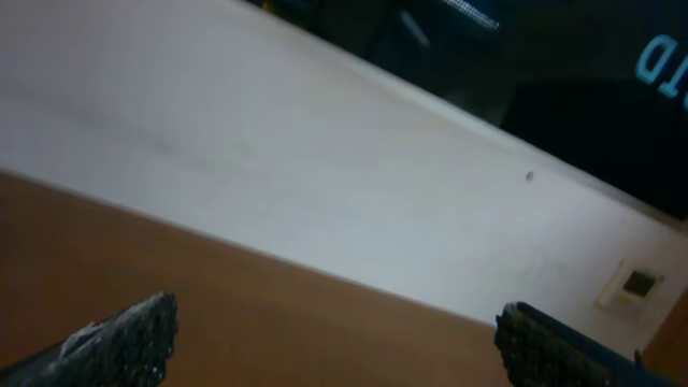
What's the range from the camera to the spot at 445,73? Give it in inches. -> about 25.5 in
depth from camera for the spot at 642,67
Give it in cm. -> about 71.6 cm
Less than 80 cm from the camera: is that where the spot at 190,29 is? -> yes
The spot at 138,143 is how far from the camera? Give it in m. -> about 0.562 m
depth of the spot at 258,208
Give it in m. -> about 0.625 m
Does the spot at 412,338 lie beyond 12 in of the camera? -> yes
